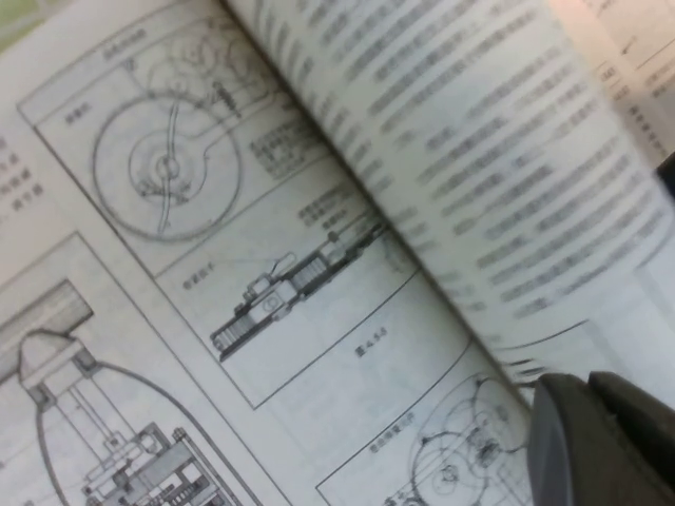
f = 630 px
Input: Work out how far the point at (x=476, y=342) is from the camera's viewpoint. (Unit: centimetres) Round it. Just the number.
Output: 20
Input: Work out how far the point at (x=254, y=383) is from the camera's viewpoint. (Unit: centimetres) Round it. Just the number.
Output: 18
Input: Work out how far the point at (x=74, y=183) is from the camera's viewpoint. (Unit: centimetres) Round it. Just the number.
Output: 18
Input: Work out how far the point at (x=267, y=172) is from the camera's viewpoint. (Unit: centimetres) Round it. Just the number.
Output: 19
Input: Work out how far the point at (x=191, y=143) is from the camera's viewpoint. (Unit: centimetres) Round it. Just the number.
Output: 19
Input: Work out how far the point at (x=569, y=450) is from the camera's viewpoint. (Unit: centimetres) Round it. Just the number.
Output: 8
